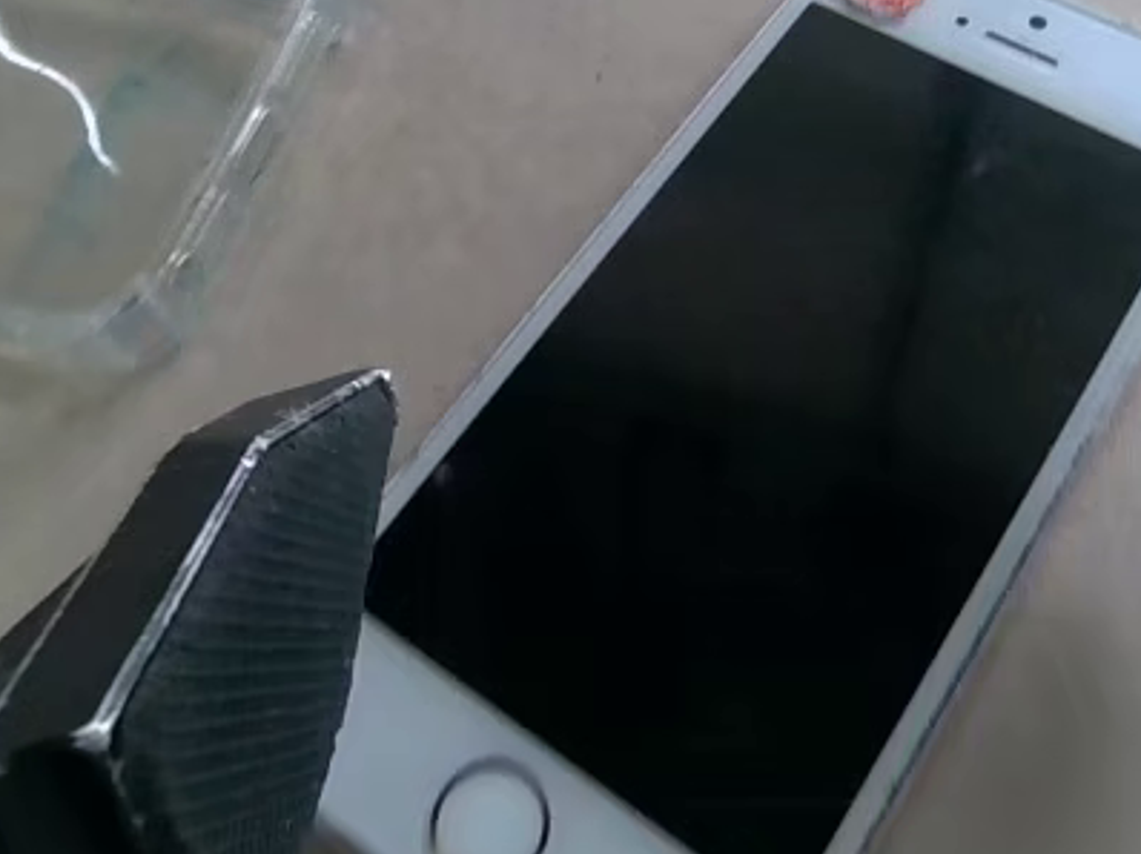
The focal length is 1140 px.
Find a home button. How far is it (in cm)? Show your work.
Pixel: (491, 818)
Endpoints: (437, 800), (539, 852)
Size in the image = √((539 - 437)² + (852 - 800)²) = 114 px
Real size ≈ 1.0 cm
Distance = focal length × real size / size in the image = 1140 × 1.0 / 114 = 10.0 cm
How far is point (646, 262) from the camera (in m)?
0.135
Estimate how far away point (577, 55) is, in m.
0.153
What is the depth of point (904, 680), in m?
0.104
